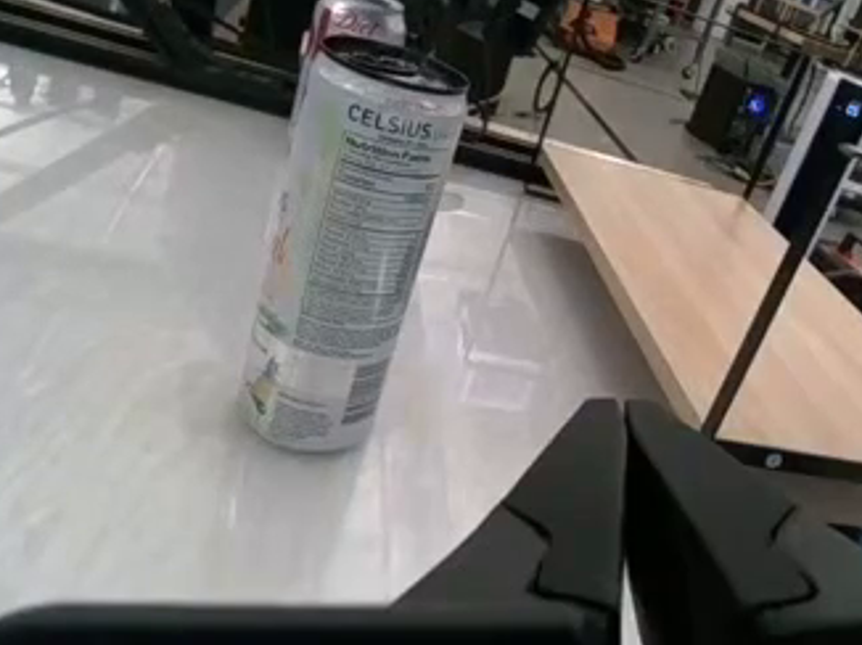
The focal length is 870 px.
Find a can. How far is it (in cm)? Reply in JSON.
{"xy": [382, 112], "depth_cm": 28.6}
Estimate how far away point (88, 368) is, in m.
0.336
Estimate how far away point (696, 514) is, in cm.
7.5
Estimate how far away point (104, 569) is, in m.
0.261
